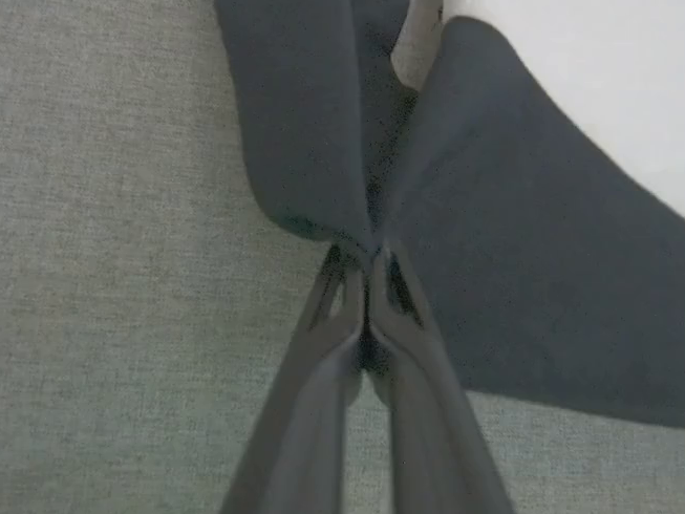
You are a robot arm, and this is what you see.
1. How far away from the viewer does the surface at <540, 282> sit? (Unit: centimeters) Answer in JSON.
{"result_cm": 20.4}
2. Need the farther of the surface at <204, 354> and the surface at <547, 67> from the camera. Answer in JSON.
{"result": "surface at <547, 67>"}
3. Estimate the true distance between the surface at <85, 472> and the surface at <540, 282>. (Unit: centimeters) Answer in JSON.
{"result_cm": 17.0}
4. Is it more than 30 cm from the camera to the surface at <85, 472>? Answer in JSON.
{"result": false}
